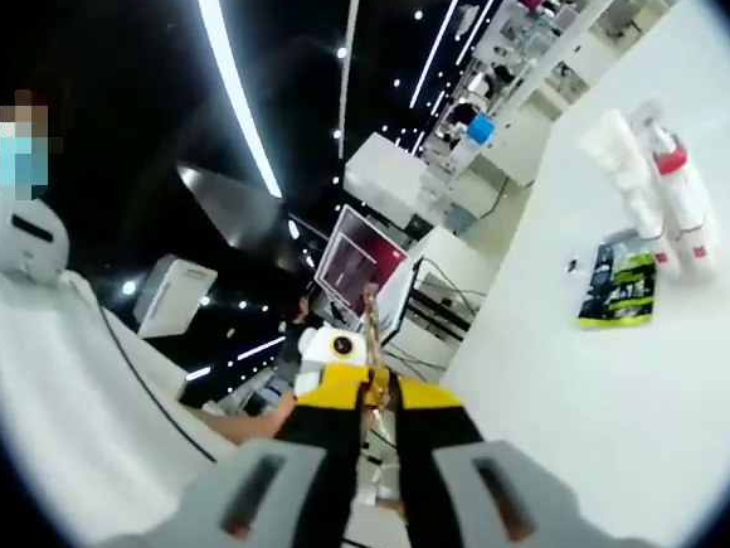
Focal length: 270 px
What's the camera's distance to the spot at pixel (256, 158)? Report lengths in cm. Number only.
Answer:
222.3
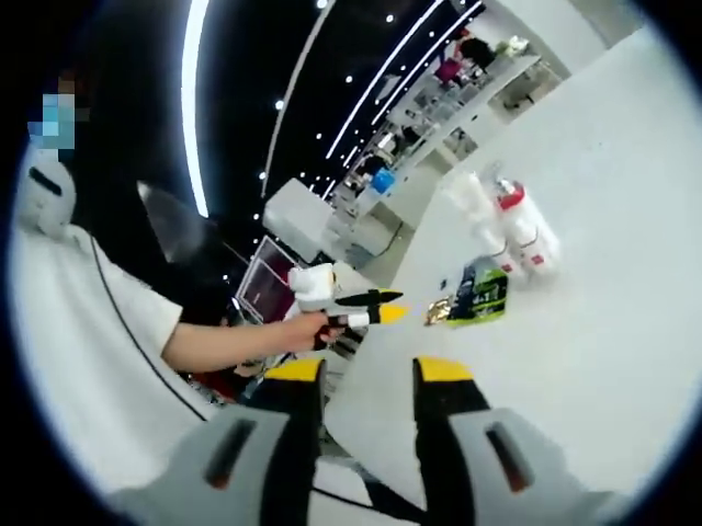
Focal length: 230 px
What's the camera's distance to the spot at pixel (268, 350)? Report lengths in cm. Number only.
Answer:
34.5
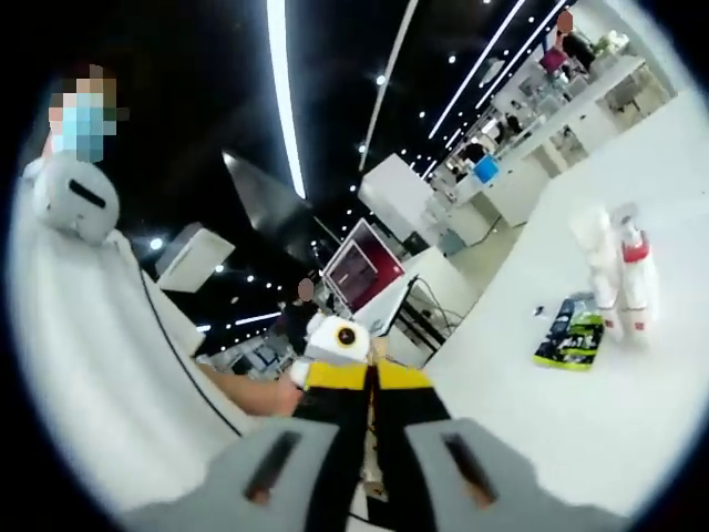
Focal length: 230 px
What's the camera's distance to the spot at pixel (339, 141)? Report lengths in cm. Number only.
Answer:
341.7
